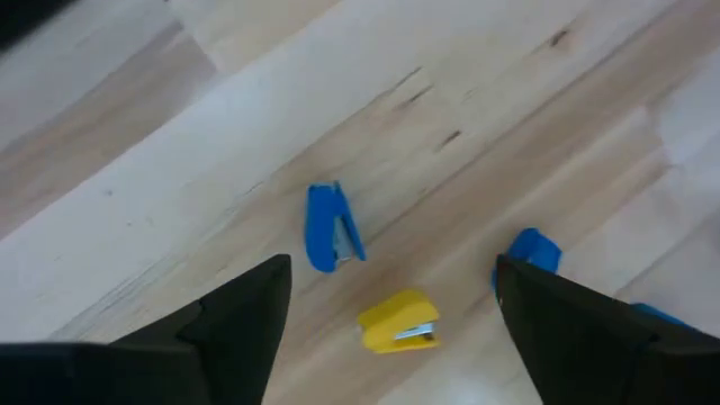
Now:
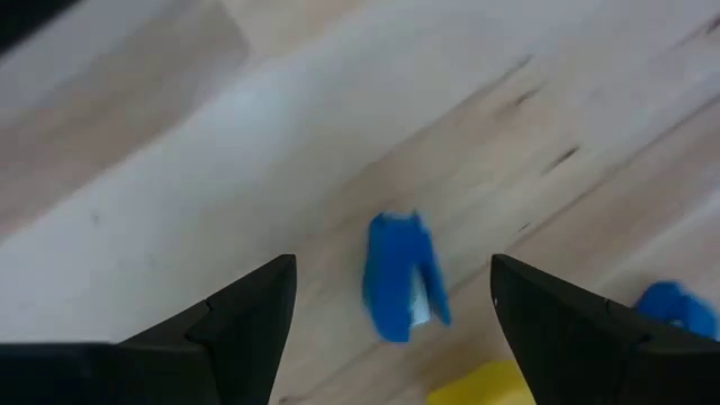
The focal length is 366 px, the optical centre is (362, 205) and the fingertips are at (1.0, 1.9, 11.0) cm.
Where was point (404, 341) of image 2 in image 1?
[331, 271]
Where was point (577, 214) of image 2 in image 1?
[462, 180]
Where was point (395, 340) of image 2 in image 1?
[324, 270]
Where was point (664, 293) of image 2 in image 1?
[525, 237]
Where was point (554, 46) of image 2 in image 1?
[437, 57]
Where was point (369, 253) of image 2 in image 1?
[307, 212]
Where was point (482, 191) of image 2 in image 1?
[388, 166]
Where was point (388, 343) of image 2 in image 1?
[319, 273]
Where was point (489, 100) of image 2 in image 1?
[390, 100]
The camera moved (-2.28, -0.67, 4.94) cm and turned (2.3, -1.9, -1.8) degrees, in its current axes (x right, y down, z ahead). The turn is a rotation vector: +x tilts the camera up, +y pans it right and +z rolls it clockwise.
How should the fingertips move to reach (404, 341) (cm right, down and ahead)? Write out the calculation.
Same point in image 1: (331, 271)
Lens distortion: small
Without the rotation = (331, 271) rotated by (-2.3, 1.9, 1.8) degrees = (341, 285)
Disparity in x = 341 - 404 = -63 px
Pixels from centre = 341 - 362 = -21 px
Depth = (focal length * move right - pixels from centre * move ahead) / disparity = (366 * (-2.28) - (-21) * 4.94) / (-63) = (-834.48 - (-103.74)) / (-63) = -730.74 / (-63) = 11.6 cm
Right of the camera = (x - centre x) * depth / focal length = (404 - 362) * 11.6 / 366 = 1.3 cm
Down from the camera = (y - centre y) * depth / focal length = (341 - 205) * 11.6 / 366 = 4.3 cm
From the fingertips = (right, down, depth) - fingertips = (1.3, 4.3, 11.6) - (1.0, 1.9, 11.0) = (0.3, 2.4, 0.6) cm
Between the fingers? no
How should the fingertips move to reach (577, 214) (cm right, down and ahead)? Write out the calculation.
Same point in image 1: (462, 180)
Lens distortion: small
Without the rotation = (462, 180) rotated by (-2.3, 1.9, 1.8) degrees = (475, 198)
Disparity in x = 475 - 577 = -102 px
Pixels from centre = 475 - 362 = 113 px
Depth = (focal length * move right - pixels from centre * move ahead) / disparity = (366 * (-2.28) - 113 * 4.94) / (-102) = (-834.48 - 558.22) / (-102) = -1392.7 / (-102) = 13.7 cm
Right of the camera = (x - centre x) * depth / focal length = (577 - 362) * 13.7 / 366 = 8.0 cm
Down from the camera = (y - centre y) * depth / focal length = (214 - 205) * 13.7 / 366 = 0.3 cm
From the fingertips = (right, down, depth) - fingertips = (8.0, 0.3, 13.7) - (1.0, 1.9, 11.0) = (7.0, -1.6, 2.7) cm
Between the fingers? no
